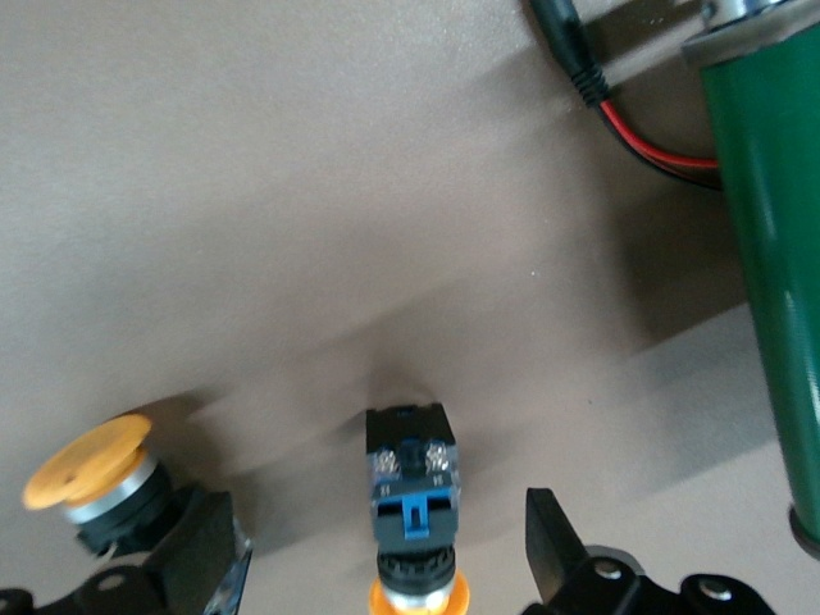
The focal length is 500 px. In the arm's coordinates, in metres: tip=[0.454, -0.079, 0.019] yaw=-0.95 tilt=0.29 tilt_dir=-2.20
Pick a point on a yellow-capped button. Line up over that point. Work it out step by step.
Yellow-capped button: pixel (410, 474)
Where the gripper would land: (382, 500)
Error right in the image ≈ 0.010 m
Error up in the image ≈ 0.010 m
Image right, in the arm's axes = (cos(yaw), sin(yaw)) = (cos(-0.95), sin(-0.95)) = (0.582, -0.813)
Image up, in the arm's axes = (-sin(yaw), cos(yaw)) = (0.813, 0.582)
Move = error right * image right + error up * image up = 0.010 * (0.582, -0.813) + 0.010 * (0.813, 0.582) = (0.014, -0.002) m
New position = tip + move = (0.454, -0.079) + (0.014, -0.002) = (0.468, -0.081) m
Distance to move = sqrt(0.014^2 + (-0.002)^2) = 0.014 m
Lined up before the move (within 0.02 m)? 0.014 < 0.02, so yes
